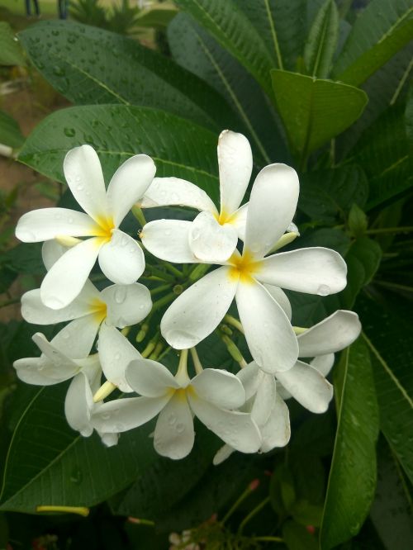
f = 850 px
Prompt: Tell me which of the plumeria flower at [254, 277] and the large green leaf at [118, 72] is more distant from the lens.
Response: the large green leaf

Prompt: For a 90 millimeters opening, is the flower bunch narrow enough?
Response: no

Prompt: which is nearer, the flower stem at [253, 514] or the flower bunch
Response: the flower bunch

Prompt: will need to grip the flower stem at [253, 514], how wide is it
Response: 4 millimeters

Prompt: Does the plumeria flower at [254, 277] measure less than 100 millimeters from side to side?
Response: yes

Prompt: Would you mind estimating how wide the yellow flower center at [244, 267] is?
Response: 13 millimeters

